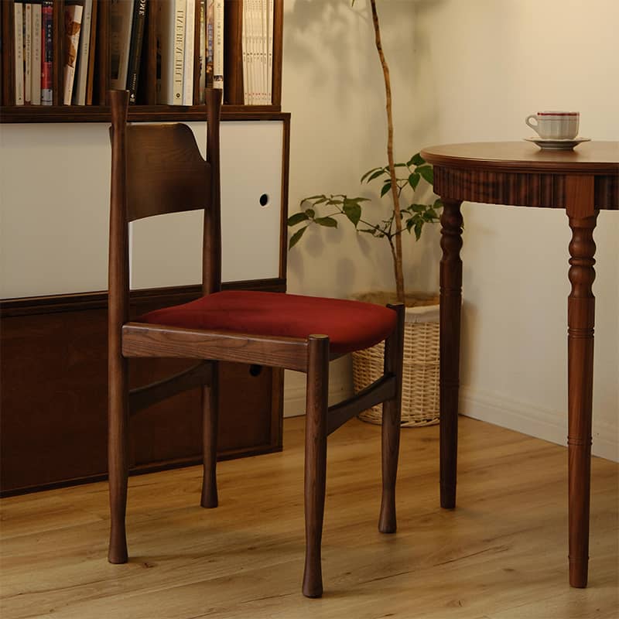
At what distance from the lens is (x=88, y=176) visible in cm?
236

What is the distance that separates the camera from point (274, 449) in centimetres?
273

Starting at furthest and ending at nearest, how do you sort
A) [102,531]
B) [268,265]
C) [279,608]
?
[268,265] > [102,531] > [279,608]

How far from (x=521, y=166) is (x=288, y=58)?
4.05 feet

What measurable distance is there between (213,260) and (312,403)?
1.77ft

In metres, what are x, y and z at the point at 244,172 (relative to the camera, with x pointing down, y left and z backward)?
(-0.33, 0.15, -2.57)

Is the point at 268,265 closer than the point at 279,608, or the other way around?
the point at 279,608

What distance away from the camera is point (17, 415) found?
7.72 ft

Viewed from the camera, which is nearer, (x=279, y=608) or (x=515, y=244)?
(x=279, y=608)

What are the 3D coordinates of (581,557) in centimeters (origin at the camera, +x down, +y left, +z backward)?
(44, -48, -192)

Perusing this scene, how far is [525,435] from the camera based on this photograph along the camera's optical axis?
2.90 m

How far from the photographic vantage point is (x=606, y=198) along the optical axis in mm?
1796

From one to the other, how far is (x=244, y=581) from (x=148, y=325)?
493 millimetres

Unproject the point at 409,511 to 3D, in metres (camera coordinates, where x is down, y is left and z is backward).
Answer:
(0.43, -0.21, -2.31)

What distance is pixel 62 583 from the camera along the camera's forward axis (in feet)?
6.34

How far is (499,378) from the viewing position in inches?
119

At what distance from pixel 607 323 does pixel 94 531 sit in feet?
4.38

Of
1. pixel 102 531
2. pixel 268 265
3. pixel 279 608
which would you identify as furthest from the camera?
pixel 268 265

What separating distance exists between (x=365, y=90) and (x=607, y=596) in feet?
5.50

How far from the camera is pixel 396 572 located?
1988 mm

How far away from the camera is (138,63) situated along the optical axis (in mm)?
2404

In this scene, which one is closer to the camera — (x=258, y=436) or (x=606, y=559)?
(x=606, y=559)

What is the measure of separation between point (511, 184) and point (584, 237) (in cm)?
16
